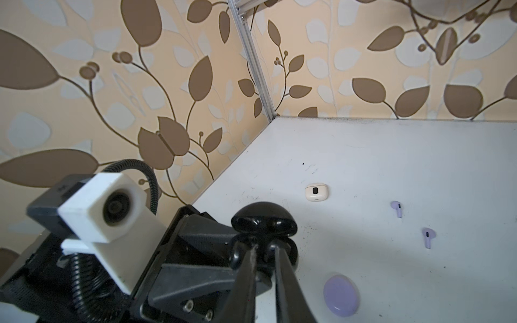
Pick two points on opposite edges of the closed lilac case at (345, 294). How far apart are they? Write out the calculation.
Physical size ≈ 5.3 cm
Edges: (325, 302), (358, 289)
Size in pixels = √((358 − 325)² + (302 − 289)²) = 35 px
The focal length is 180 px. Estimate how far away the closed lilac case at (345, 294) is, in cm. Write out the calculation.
Distance = focal length × physical size ÷ size in pixels = 180 × 5.3 ÷ 35 = 27.3 cm
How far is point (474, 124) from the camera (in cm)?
45.3
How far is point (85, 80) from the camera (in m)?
0.42
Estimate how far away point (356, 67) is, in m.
0.57
